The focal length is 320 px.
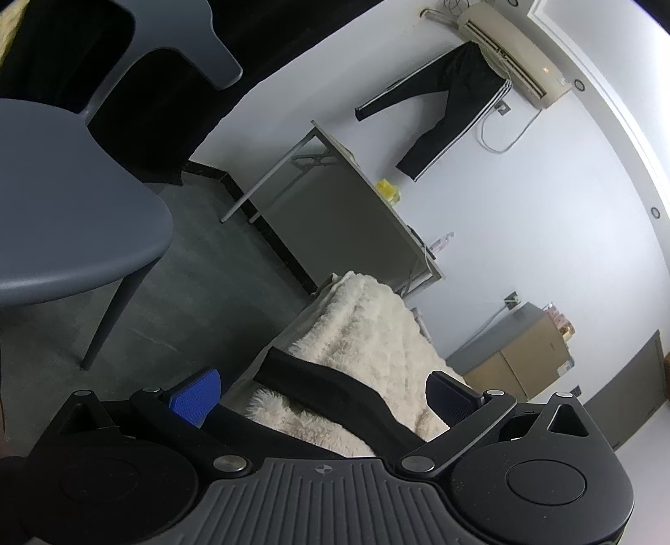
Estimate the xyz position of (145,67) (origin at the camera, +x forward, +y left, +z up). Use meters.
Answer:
(0.813, 0.660, 0.761)

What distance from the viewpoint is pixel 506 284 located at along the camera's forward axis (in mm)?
1739

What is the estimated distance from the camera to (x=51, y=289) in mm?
198

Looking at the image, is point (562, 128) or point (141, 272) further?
point (562, 128)

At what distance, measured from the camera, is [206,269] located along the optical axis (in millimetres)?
1260

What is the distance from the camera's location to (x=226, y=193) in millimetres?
1994

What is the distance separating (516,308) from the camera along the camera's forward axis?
1733 millimetres

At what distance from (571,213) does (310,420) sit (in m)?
2.078

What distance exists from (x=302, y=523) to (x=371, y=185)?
4.883 ft

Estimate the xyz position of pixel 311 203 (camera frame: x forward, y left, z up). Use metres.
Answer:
(1.935, 0.142, 0.429)

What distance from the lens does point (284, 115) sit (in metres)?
1.896

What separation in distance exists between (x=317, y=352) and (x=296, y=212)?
5.279 feet

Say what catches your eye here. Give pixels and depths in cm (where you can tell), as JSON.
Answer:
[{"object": "black trim band", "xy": [334, 394]}, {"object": "cream fluffy garment", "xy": [368, 331], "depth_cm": 56.9}, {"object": "grey plastic chair", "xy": [81, 209], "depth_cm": 27.8}, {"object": "folding table", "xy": [370, 186], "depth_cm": 145.3}]

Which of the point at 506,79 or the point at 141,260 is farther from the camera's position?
the point at 506,79

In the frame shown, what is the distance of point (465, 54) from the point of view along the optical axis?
4.938 ft

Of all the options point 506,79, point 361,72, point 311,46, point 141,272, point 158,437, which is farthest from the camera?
point 361,72

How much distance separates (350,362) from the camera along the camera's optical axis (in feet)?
1.467

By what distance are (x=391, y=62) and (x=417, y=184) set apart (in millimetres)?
875
